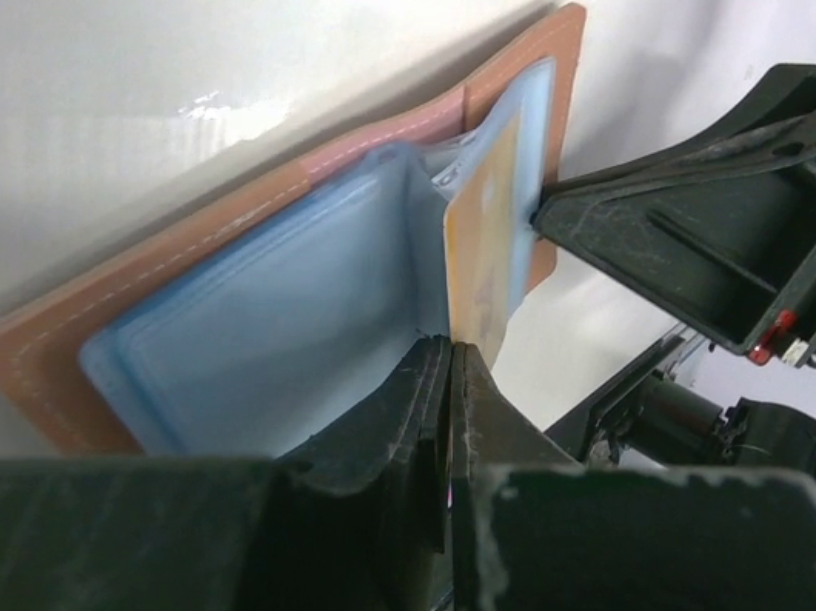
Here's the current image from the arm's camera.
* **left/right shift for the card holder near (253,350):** 3.7 cm left.
